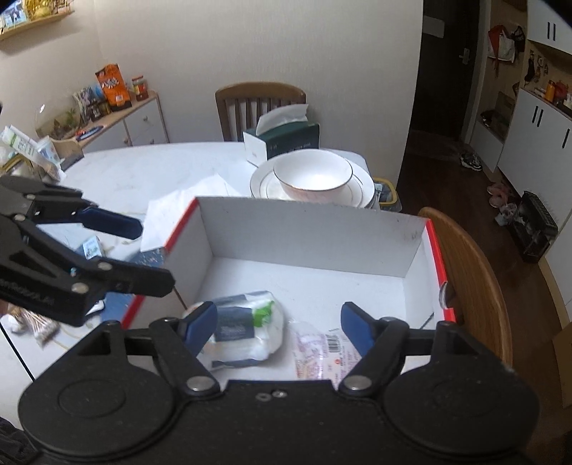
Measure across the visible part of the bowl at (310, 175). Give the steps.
Physical span ≈ 11.2 cm
Edge pixels: (274, 171), (349, 179)
Apparent span = √((349 - 274)² + (179 - 171)²) = 75 px
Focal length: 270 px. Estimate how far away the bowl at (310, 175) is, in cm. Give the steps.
Distance from the camera = focal length · physical span / apparent span = 270 · 11.2 / 75 = 40.3 cm
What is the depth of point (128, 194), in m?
0.527
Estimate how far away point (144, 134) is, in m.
1.143
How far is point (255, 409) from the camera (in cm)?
4.8
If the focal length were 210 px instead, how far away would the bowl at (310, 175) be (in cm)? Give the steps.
Distance from the camera = focal length · physical span / apparent span = 210 · 11.2 / 75 = 31.4 cm
